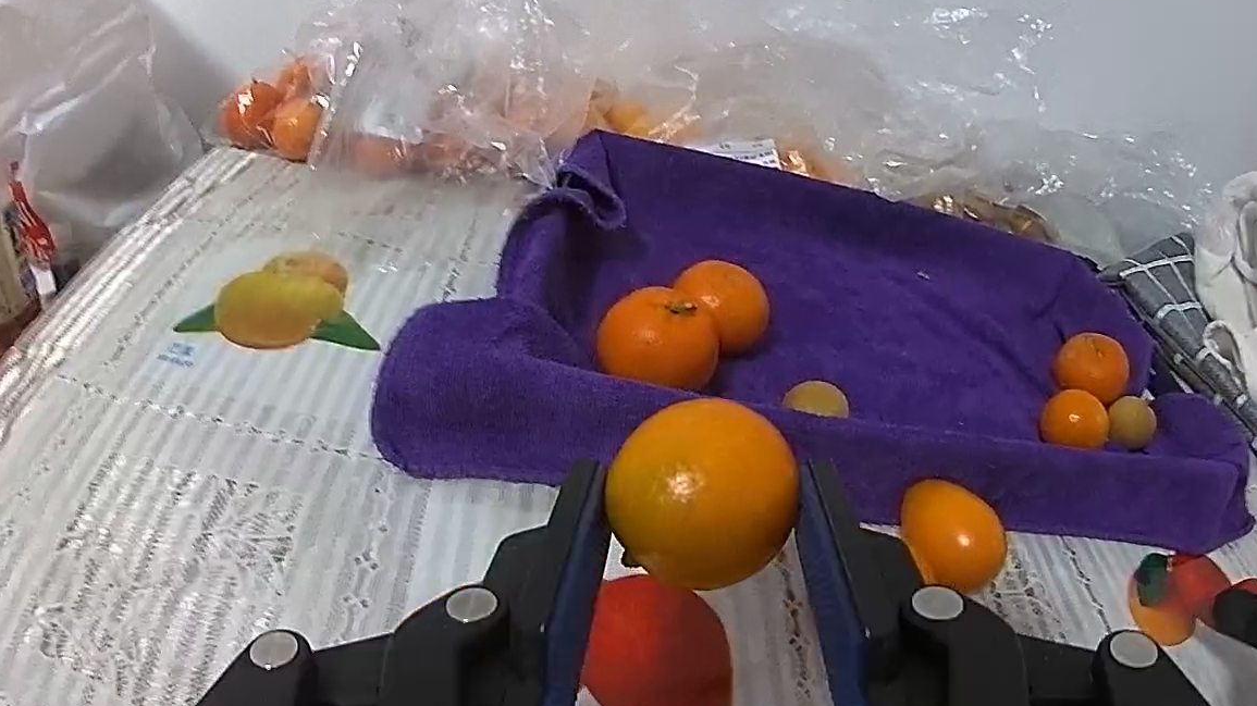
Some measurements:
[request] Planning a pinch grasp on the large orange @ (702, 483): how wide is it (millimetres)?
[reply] Approx. 32 millimetres.
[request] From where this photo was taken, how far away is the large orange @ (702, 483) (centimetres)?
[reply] Approx. 11 centimetres.
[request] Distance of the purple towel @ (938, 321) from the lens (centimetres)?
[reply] Approx. 34 centimetres.
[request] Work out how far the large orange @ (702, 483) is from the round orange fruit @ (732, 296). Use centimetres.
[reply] Approx. 16 centimetres.
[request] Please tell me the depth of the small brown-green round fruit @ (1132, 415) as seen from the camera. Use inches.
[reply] Approx. 11 inches.
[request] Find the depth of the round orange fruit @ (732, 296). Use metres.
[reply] Approx. 0.26 metres.
